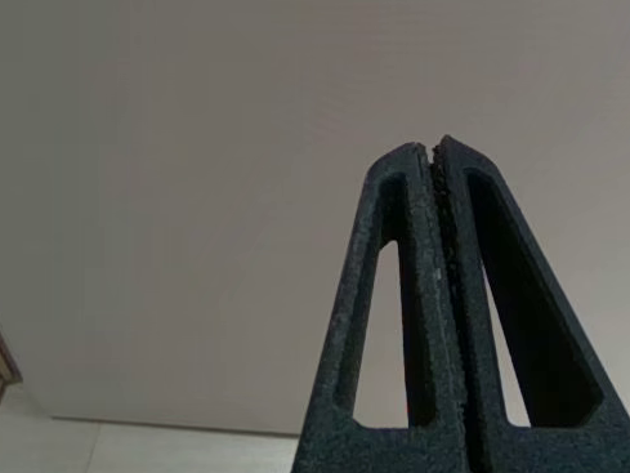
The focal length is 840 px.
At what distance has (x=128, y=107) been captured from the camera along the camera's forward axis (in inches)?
26.84

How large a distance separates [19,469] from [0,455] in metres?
0.033

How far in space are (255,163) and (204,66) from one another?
3.80 inches

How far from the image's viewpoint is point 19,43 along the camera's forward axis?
0.654 m

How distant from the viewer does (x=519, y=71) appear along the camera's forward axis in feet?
1.986

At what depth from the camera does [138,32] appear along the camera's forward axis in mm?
632

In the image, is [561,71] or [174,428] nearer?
[561,71]

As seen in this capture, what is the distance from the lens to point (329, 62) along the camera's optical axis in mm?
625

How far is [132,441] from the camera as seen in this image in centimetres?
98.3

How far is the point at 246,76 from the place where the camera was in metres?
0.643

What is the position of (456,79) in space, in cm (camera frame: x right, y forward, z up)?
(10.5, 61.7, 11.7)

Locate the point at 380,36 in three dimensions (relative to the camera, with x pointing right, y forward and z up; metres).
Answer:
(0.048, 0.603, 0.145)

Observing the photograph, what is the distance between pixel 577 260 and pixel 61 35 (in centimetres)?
46.4

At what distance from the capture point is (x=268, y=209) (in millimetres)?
735

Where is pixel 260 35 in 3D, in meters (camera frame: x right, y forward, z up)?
(-0.040, 0.618, 0.149)

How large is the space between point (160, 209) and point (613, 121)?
0.392 metres

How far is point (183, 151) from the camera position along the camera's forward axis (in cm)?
70.5

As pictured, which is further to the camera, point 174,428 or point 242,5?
point 174,428

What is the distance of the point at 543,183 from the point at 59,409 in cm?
63.1

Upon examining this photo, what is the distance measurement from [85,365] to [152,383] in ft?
0.246

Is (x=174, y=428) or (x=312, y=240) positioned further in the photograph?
(x=174, y=428)
